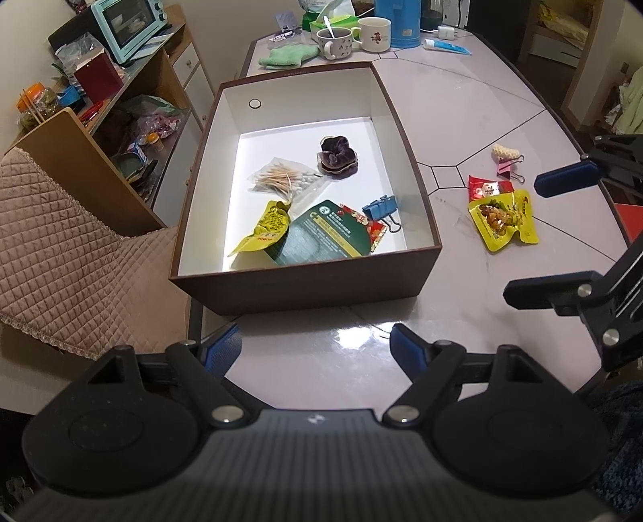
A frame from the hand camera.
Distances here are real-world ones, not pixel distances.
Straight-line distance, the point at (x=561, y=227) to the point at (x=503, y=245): 14.2cm.
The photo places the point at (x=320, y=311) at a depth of 34.3cm.
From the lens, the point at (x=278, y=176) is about 41.9cm away.
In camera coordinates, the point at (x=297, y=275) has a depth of 25.5cm.
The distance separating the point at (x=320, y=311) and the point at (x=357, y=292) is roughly 6.1cm.
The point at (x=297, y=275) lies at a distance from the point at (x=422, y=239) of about 12.7cm.
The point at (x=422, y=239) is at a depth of 28.2cm.
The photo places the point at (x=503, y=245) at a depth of 33.8cm.
